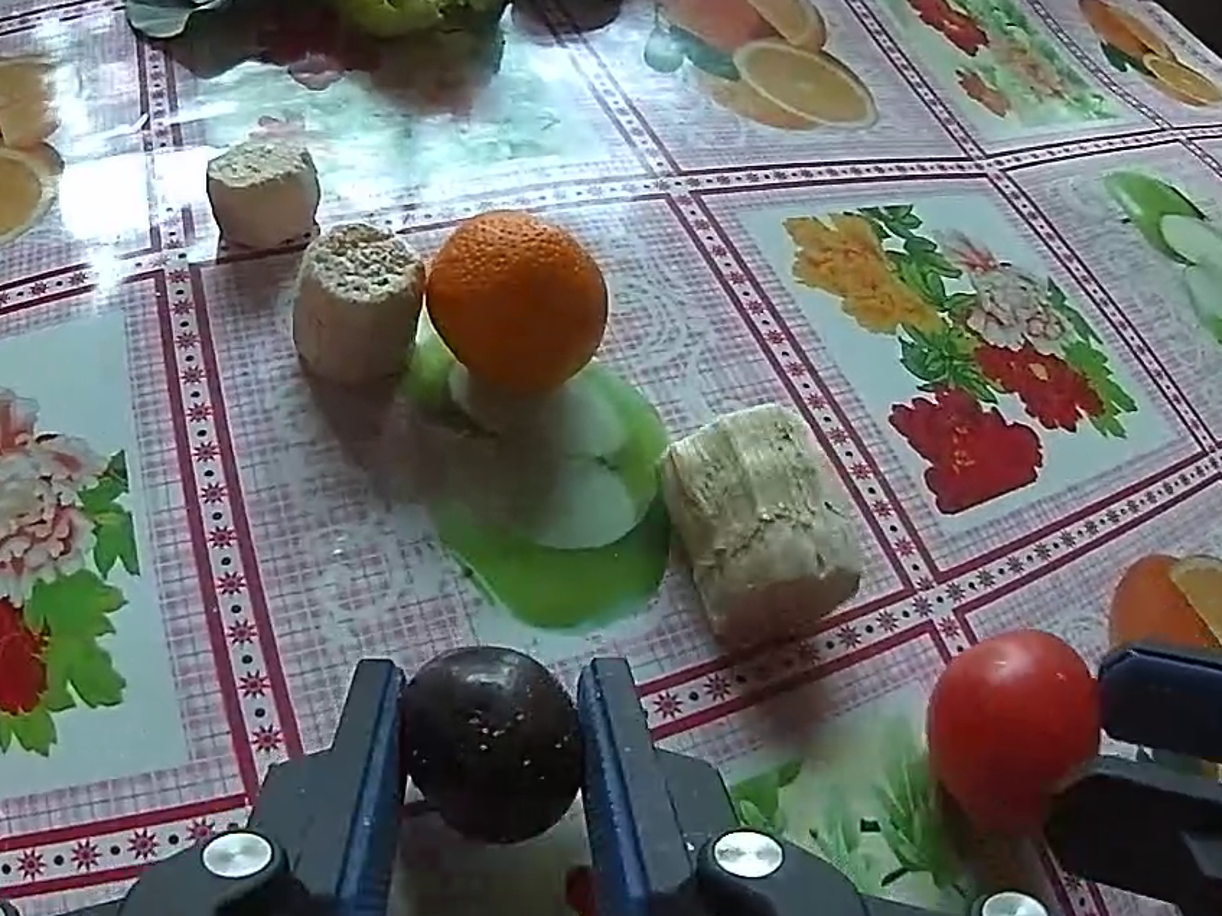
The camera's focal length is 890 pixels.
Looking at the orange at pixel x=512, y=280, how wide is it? approx. 3.0 centimeters
